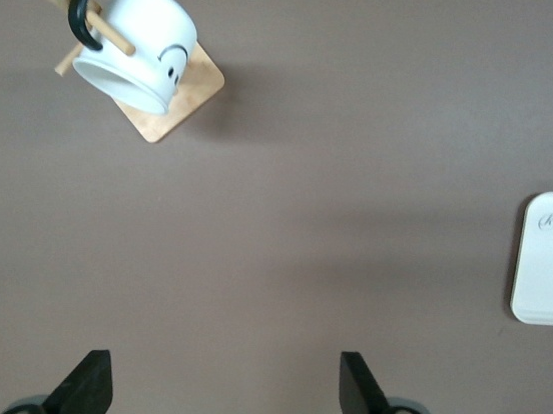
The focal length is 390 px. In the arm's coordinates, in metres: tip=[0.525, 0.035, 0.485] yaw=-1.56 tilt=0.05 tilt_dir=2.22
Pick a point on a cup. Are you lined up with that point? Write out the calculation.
Cup: pixel (145, 16)
Where the gripper would land: (257, 228)
Error right in the image ≈ -0.086 m
Error up in the image ≈ 0.224 m
Image right, in the arm's axes = (cos(yaw), sin(yaw)) = (cos(-1.56), sin(-1.56)) = (0.011, -1.000)
Image up, in the arm's axes = (-sin(yaw), cos(yaw)) = (1.000, 0.011)
Move = error right * image right + error up * image up = -0.086 * (0.011, -1.000) + 0.224 * (1.000, 0.011) = (0.223, 0.088) m
Goal = tip + move = (0.525, 0.035) + (0.223, 0.088) = (0.748, 0.123) m
Distance to move = sqrt(0.223^2 + 0.088^2) = 0.240 m
Lined up (within 0.02 m)? 0.240 >= 0.02, so no
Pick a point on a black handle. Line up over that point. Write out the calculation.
Black handle: pixel (77, 12)
Where the gripper would land: (257, 228)
Error right in the image ≈ -0.129 m
Error up in the image ≈ 0.214 m
Image right, in the arm's axes = (cos(yaw), sin(yaw)) = (cos(-1.56), sin(-1.56)) = (0.011, -1.000)
Image up, in the arm's axes = (-sin(yaw), cos(yaw)) = (1.000, 0.011)
Move = error right * image right + error up * image up = -0.129 * (0.011, -1.000) + 0.214 * (1.000, 0.011) = (0.213, 0.131) m
Goal = tip + move = (0.525, 0.035) + (0.213, 0.131) = (0.738, 0.166) m
Distance to move = sqrt(0.213^2 + 0.131^2) = 0.250 m
Lined up before moving (within 0.02 m)? 0.250 >= 0.02, so no
